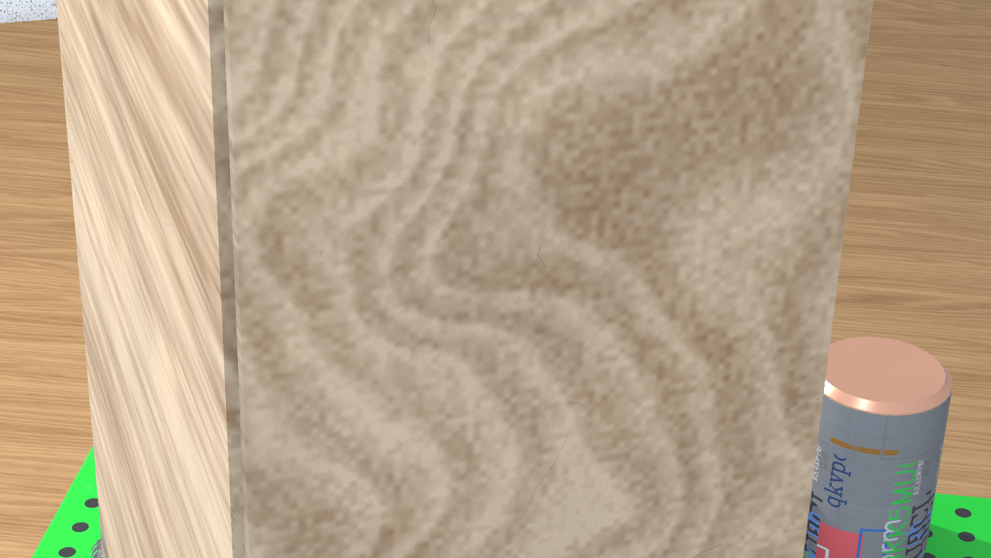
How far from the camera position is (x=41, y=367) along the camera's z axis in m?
2.92

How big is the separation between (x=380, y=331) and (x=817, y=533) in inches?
23.30

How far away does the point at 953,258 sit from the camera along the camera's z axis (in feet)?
10.83

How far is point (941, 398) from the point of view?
100.4 centimetres

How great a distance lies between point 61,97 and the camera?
3.78 metres

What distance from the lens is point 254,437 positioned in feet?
1.64

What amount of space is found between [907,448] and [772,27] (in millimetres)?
550

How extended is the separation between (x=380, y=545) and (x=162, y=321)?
110 mm

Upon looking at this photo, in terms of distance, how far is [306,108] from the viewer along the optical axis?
1.517 ft

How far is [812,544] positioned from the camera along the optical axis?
104.8 centimetres

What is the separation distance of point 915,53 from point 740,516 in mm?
3663

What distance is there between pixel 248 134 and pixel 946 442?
246.4 cm

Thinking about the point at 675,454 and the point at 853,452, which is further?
the point at 853,452

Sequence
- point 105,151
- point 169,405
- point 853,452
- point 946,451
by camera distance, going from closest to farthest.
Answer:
point 169,405 → point 105,151 → point 853,452 → point 946,451

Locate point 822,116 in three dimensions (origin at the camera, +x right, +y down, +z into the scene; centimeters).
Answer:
(8.5, -4.2, 51.2)

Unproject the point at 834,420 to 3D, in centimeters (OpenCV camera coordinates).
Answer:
(17.3, 7.2, 100.7)

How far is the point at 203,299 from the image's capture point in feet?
1.68

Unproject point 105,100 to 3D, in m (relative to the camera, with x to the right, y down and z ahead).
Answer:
(-0.129, -0.059, 0.653)

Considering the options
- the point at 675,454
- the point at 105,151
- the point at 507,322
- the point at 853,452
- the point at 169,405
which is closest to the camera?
the point at 507,322

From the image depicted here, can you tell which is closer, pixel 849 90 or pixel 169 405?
pixel 849 90

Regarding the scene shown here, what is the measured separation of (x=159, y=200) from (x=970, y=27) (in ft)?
12.72

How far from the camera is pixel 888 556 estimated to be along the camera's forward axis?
40.79 inches

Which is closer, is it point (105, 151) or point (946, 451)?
point (105, 151)
